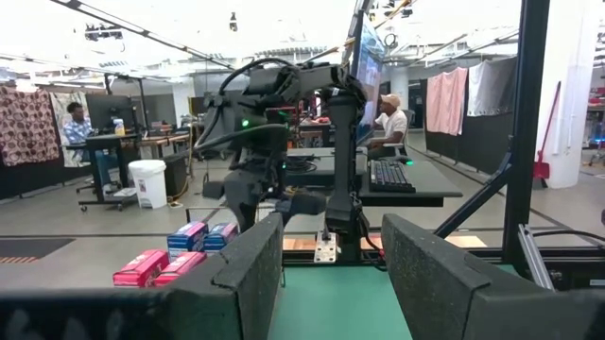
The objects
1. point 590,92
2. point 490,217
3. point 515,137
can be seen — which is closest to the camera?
point 515,137

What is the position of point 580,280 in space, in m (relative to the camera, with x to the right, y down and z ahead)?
(0.591, 0.230, 0.650)

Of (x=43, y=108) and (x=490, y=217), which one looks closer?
(x=490, y=217)

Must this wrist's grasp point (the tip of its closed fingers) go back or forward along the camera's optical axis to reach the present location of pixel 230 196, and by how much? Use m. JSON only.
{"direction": "forward", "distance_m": 0.342}

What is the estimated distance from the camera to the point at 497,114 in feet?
13.773

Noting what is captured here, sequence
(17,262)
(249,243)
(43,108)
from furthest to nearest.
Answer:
(43,108), (17,262), (249,243)

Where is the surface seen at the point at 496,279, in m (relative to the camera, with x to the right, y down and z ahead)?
(0.039, 0.022, 0.062)

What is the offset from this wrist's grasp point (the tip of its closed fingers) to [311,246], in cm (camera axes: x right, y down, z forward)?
(0.6, 17.4, 69.9)

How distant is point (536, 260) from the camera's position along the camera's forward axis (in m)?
0.607

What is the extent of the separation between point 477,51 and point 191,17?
4.582 meters

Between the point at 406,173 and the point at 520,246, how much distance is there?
2.017ft

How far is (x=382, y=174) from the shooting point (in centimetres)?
122.7

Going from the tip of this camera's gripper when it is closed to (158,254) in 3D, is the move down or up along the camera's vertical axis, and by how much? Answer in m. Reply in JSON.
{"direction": "down", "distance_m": 0.105}

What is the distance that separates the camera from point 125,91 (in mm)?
5149

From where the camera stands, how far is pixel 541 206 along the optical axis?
3.396m

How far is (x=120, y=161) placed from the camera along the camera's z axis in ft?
13.740

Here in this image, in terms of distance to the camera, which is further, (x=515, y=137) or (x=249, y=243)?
(x=515, y=137)

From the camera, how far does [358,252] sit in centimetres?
71.3

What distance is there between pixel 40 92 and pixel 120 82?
116.2 cm

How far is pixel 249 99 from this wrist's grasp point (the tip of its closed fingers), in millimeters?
347

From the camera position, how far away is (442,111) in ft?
18.443

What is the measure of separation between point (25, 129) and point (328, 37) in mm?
4876

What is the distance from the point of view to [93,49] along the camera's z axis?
15.885 ft

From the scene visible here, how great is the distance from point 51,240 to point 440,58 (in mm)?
5797

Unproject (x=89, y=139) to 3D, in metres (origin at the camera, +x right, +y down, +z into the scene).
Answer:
(-2.720, -0.423, 3.821)

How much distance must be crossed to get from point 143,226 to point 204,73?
2.957 metres
